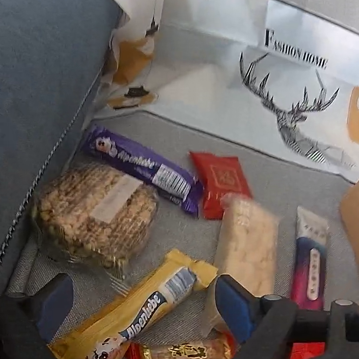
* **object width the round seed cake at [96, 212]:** 8 centimeters.
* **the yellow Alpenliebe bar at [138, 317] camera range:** 17 centimeters.
